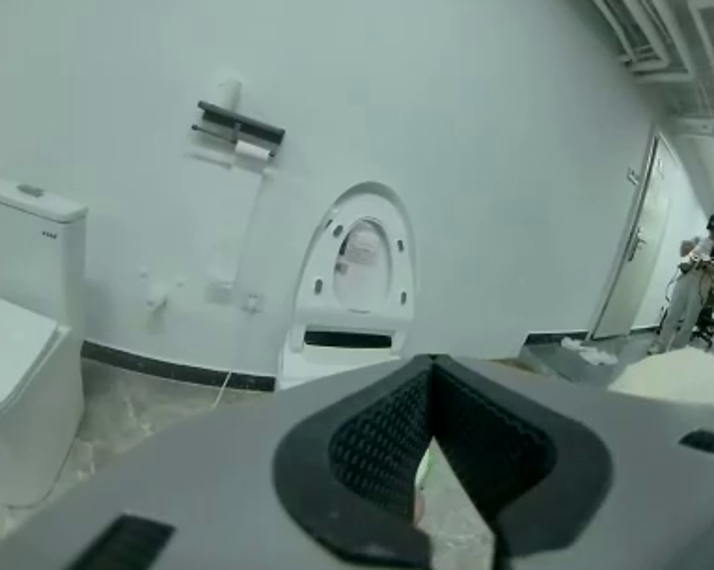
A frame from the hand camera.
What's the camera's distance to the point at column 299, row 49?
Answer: 77.6 cm
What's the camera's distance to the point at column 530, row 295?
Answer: 153.8 cm
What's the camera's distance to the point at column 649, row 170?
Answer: 148.6 cm
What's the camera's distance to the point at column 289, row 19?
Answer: 72.1 cm
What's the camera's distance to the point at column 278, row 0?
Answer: 68.1 cm
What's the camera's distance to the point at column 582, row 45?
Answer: 94.2 cm
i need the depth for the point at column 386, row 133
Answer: 96.6 cm
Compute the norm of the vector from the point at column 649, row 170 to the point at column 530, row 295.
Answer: 180.5 cm
